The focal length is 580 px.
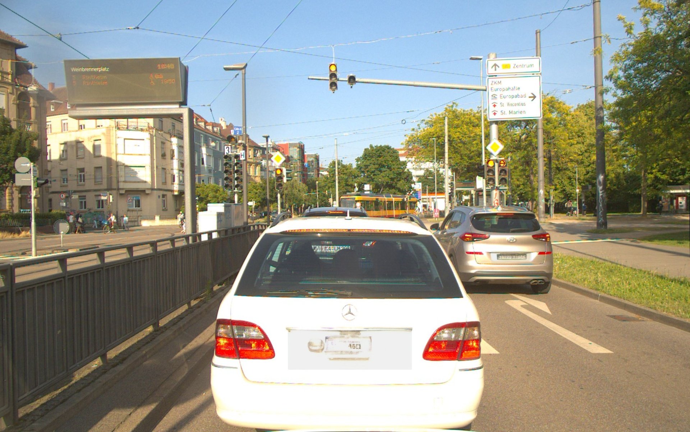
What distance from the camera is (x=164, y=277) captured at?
664 cm

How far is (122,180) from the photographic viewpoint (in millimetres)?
72880

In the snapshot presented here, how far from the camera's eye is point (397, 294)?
3.33 meters

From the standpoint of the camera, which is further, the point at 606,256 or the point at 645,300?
the point at 606,256

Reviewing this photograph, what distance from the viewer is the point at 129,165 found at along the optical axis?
240 ft

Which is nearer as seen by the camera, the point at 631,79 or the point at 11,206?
the point at 631,79

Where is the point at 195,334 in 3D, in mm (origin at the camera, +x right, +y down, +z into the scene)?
(-1795, 1343, 6712)

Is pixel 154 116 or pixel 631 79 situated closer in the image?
pixel 154 116

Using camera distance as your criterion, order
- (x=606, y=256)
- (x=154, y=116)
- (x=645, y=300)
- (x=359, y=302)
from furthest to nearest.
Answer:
(x=606, y=256)
(x=645, y=300)
(x=154, y=116)
(x=359, y=302)

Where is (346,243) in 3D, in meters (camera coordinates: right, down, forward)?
(-0.03, 0.19, 3.69)

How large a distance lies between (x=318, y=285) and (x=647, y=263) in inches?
506

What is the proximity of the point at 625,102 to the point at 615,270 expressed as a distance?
1251 cm

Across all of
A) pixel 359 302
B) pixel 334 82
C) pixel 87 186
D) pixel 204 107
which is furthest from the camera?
pixel 87 186

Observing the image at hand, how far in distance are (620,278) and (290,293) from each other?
10034 mm

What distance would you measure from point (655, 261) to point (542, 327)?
7862mm

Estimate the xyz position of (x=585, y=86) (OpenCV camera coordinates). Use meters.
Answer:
(11.75, -6.00, 29.04)

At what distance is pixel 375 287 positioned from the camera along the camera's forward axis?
331cm

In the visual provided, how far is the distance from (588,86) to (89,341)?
98.6 feet

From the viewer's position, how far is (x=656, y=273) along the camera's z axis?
11676 millimetres

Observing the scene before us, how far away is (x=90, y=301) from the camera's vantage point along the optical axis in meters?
4.63

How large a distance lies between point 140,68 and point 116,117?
2.49 ft

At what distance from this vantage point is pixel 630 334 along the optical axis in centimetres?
738

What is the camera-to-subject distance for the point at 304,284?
11.2 feet
